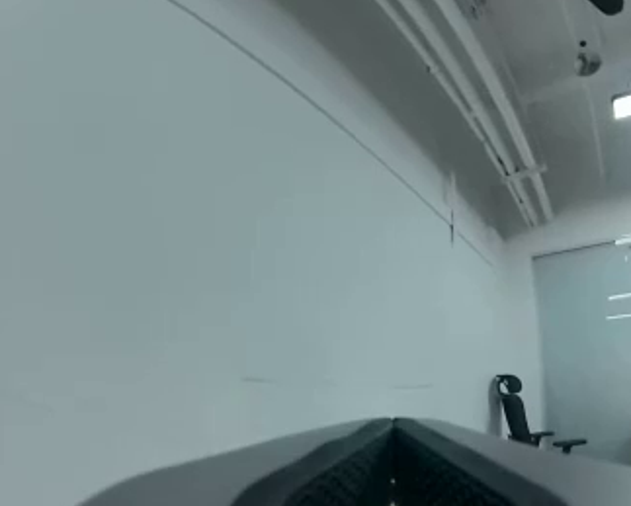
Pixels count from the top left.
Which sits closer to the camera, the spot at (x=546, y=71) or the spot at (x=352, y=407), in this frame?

The spot at (x=352, y=407).

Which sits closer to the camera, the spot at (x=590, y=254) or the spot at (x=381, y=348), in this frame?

The spot at (x=381, y=348).

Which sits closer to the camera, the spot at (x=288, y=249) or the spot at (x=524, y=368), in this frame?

The spot at (x=288, y=249).

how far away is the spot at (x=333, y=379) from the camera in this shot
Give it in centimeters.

About 86.4 centimetres.

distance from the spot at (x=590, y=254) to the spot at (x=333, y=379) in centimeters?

About 256.1 centimetres.

